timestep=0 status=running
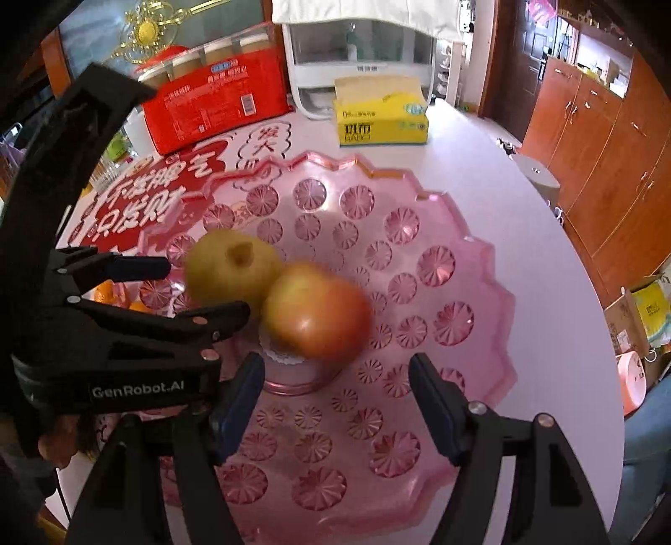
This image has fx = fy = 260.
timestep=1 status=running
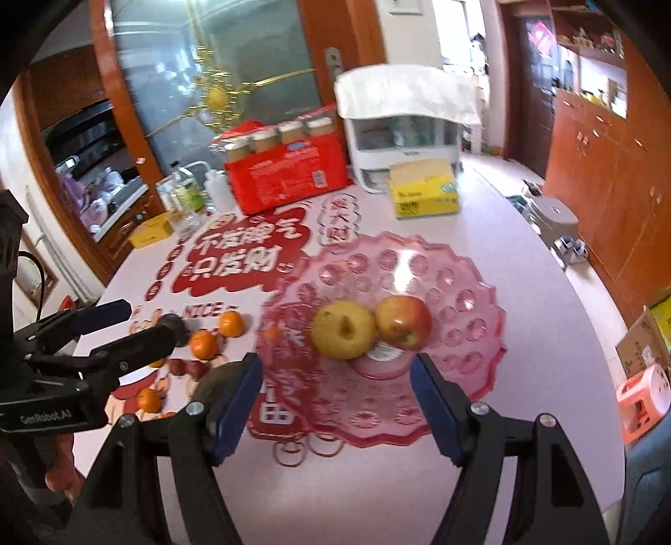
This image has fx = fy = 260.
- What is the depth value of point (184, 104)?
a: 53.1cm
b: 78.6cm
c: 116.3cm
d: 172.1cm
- a
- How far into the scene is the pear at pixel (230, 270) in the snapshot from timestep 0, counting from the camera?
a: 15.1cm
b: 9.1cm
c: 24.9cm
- a
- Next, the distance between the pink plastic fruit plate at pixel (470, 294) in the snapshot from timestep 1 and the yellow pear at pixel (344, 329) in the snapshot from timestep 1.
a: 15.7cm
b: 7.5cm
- a
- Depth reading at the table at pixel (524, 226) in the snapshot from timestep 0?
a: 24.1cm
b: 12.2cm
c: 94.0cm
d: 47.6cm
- a
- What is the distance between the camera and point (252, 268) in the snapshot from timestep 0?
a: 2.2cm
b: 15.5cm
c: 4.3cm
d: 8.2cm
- b
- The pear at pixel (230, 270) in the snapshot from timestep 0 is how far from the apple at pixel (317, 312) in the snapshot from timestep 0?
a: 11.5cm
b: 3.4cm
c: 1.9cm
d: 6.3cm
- d
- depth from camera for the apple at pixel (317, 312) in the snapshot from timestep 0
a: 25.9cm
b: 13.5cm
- b
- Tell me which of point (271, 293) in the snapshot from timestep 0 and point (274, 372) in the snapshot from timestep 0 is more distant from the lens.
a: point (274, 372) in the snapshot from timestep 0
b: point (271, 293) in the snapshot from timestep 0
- a
